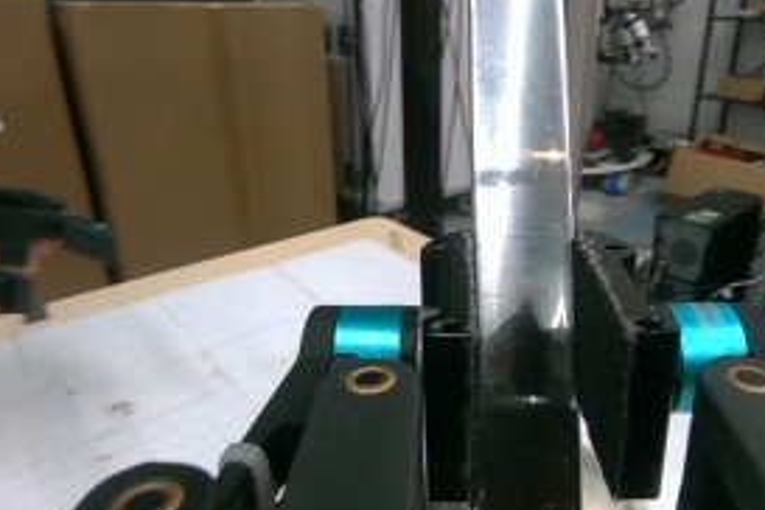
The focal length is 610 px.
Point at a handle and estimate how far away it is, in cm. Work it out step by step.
Position in the image: (519, 205)
Edge pixels: (476, 260), (571, 260)
Size in pixels = 571 - 476 = 95 px
True size ≈ 1.5 cm
Distance from the camera = focal length × true size / size in pixels = 610 × 1.5 / 95 = 9.6 cm
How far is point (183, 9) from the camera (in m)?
1.634
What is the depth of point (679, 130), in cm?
329.9
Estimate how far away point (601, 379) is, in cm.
8.4
